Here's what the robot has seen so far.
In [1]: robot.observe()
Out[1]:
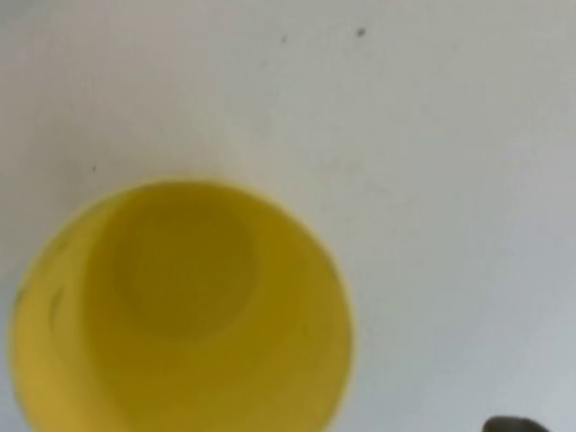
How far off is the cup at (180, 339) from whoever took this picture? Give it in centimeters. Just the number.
29.1
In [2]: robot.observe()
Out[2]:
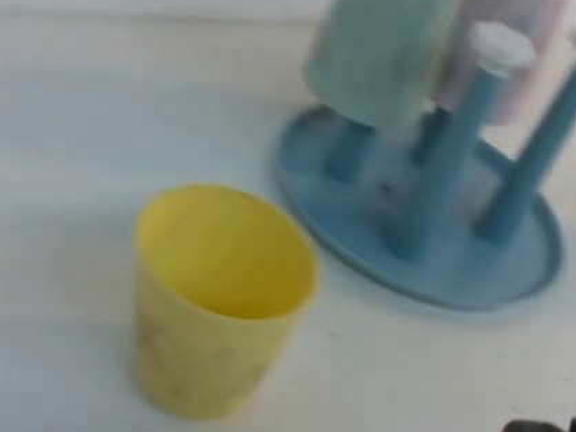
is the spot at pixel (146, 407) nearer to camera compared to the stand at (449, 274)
Yes
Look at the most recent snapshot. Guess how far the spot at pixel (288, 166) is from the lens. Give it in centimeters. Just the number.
53.4
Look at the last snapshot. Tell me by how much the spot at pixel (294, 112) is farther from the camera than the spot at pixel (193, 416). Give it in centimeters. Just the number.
20.7
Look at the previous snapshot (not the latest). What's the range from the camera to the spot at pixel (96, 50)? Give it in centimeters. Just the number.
27.2
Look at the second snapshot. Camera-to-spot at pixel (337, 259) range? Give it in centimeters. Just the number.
49.0
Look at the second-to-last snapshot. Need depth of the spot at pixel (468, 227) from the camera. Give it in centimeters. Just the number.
30.0
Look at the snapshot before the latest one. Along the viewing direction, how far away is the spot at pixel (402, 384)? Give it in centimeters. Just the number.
30.7
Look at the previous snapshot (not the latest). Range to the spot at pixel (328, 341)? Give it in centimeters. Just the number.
29.5
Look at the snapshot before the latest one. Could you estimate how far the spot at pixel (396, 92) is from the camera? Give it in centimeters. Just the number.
28.8
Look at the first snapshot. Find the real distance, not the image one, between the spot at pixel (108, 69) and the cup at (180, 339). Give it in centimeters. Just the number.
9.5
